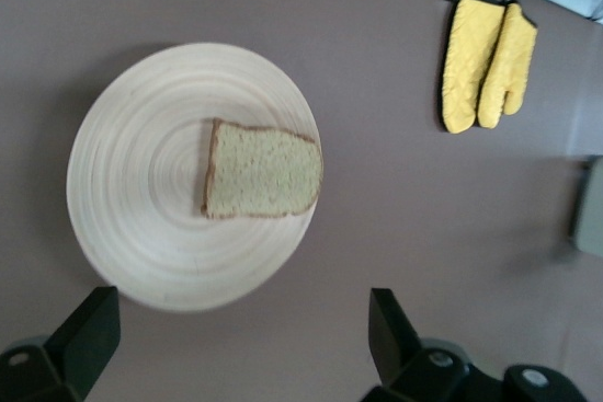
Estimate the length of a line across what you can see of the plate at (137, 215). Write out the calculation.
True size ≈ 30.1 cm
Opposite edges: (185, 311), (198, 44)
Size in pixels = √((198 − 185)² + (311 − 44)²) = 267 px
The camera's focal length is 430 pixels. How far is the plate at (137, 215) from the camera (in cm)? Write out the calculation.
Distance from the camera = focal length × true size / size in pixels = 430 × 30.1 / 267 = 48.5 cm
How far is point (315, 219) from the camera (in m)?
0.618
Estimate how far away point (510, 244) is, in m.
0.921
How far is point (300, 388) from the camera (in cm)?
65.4
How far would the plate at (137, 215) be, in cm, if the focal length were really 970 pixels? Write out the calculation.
Distance from the camera = focal length × true size / size in pixels = 970 × 30.1 / 267 = 109.4 cm
